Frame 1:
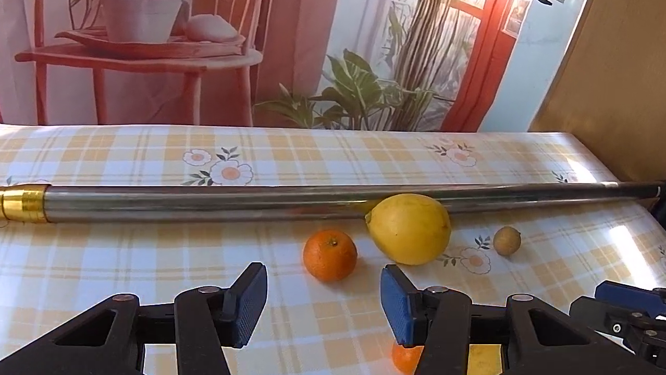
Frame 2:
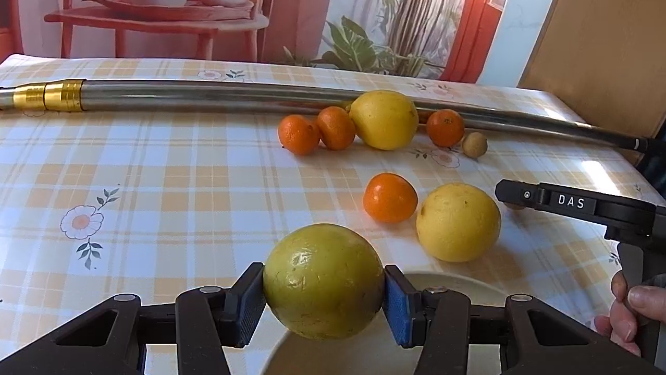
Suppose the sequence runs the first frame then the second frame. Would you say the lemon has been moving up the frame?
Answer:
yes
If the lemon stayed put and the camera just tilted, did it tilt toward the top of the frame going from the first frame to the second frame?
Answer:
no
